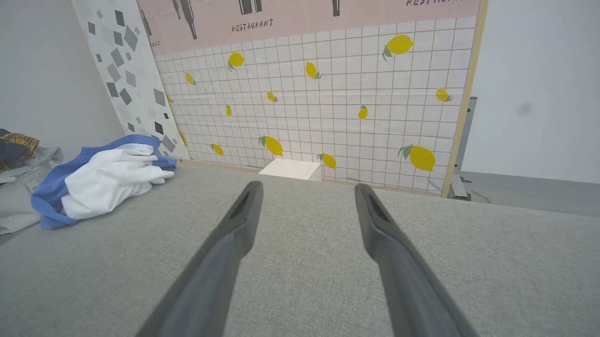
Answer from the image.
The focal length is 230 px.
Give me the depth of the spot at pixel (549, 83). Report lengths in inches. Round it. around 26 in
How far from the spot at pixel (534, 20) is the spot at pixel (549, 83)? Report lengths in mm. around 192 mm
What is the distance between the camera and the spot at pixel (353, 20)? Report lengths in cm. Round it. around 67 cm
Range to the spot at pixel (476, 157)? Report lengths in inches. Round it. around 33 in
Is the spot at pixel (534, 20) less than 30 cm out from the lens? no
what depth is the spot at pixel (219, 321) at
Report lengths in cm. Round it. around 6 cm
